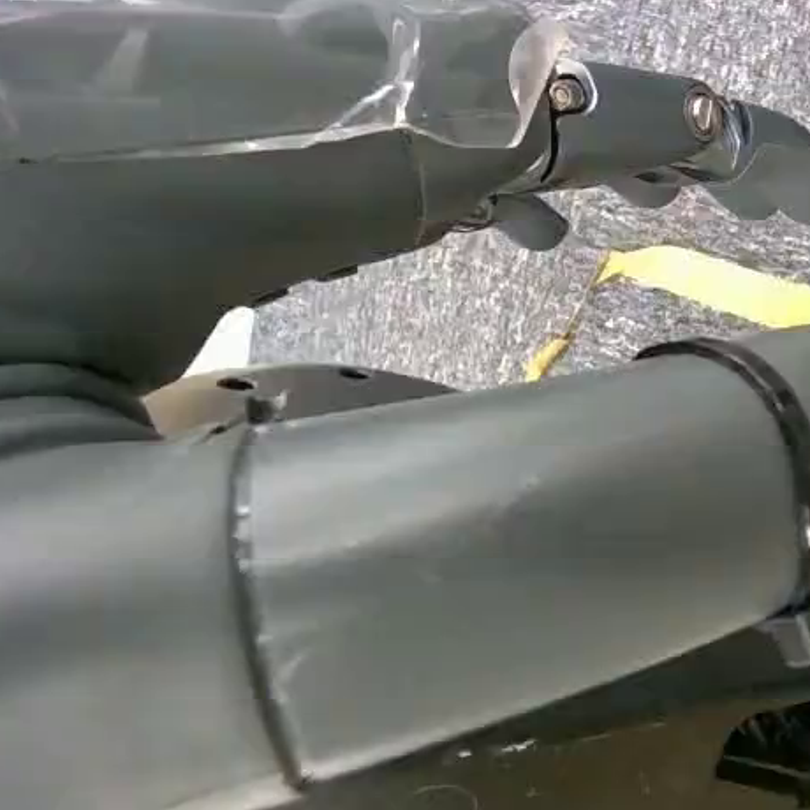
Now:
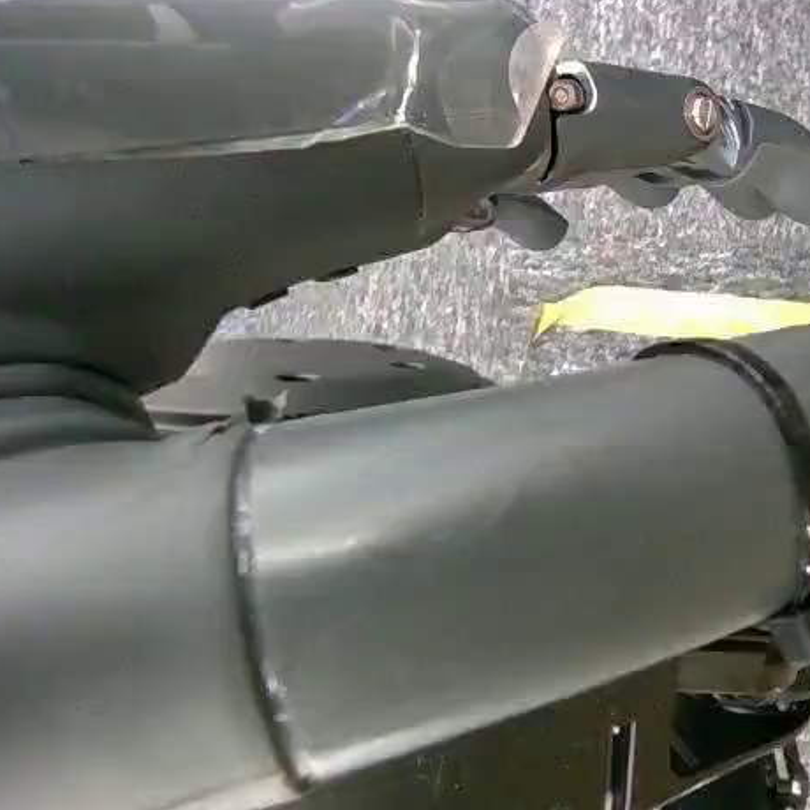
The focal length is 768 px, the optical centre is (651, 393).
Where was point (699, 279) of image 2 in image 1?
[778, 262]
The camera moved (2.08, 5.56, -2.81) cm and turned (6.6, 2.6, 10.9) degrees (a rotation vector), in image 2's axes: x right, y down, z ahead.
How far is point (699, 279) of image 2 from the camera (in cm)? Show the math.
In image 1: (778, 262)
Lens distortion: small
Corrected for the turn = (778, 262) rotated by (-6.6, -2.6, -10.9) degrees = (723, 334)
Parallax in y = 334 − 279 = 55 px
Pixels from centre = 334 − 393 = -59 px
Depth = (focal length × move down − pixels from centre × move ahead) ÷ parallax = (768 × 5.56 − (-59) × (-2.81)) ÷ 55 = (4270.08 − 165.79) ÷ 55 = 4104.29 ÷ 55 = 74.6 cm
